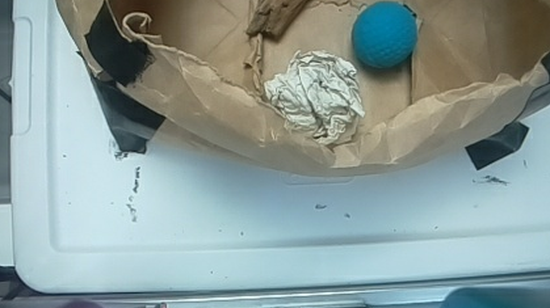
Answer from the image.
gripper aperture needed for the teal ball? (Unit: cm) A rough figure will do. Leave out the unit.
4
